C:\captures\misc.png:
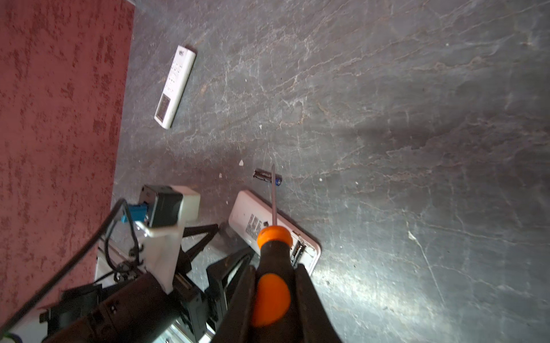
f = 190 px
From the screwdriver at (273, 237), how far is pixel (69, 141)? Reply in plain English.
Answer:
~72.7 centimeters
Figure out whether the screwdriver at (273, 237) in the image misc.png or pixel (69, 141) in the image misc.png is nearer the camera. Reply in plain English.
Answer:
the screwdriver at (273, 237) in the image misc.png
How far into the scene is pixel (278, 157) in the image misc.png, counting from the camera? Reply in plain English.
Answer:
It's about 25.7 centimeters away.
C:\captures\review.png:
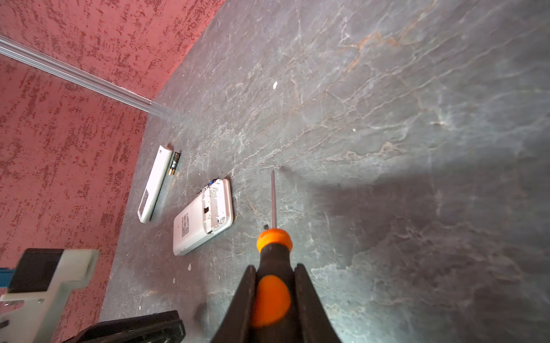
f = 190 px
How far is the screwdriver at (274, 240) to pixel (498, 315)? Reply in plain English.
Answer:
Looks like 9.4 centimeters.
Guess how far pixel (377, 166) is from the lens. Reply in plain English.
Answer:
Roughly 12.2 centimeters from the viewpoint.
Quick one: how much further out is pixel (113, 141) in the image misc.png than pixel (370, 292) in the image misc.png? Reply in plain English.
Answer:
By about 43.7 centimeters.
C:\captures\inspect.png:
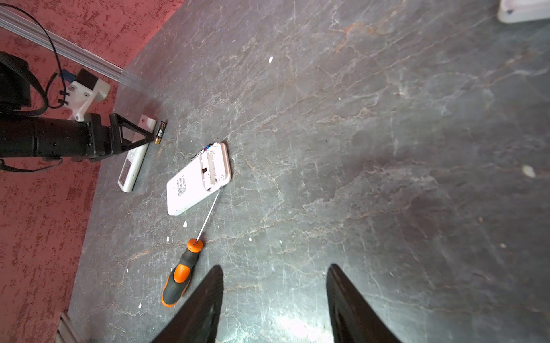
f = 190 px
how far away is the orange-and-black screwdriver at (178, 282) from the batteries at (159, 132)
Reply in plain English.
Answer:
About 26.4 centimeters apart.
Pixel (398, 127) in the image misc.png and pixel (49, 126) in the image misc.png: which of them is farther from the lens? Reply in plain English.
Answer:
Pixel (49, 126) in the image misc.png is deeper.
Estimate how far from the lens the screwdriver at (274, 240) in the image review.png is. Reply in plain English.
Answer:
It's about 9.1 centimeters away.
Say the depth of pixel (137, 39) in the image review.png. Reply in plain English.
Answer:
Looks like 52.5 centimeters.
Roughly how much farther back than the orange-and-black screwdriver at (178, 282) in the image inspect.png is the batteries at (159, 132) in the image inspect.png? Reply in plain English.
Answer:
The batteries at (159, 132) in the image inspect.png is farther by 14.6 centimeters.
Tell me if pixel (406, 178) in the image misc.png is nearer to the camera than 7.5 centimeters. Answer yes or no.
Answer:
No
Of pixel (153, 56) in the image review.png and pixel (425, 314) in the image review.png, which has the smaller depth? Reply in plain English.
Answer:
Looks like pixel (425, 314) in the image review.png.
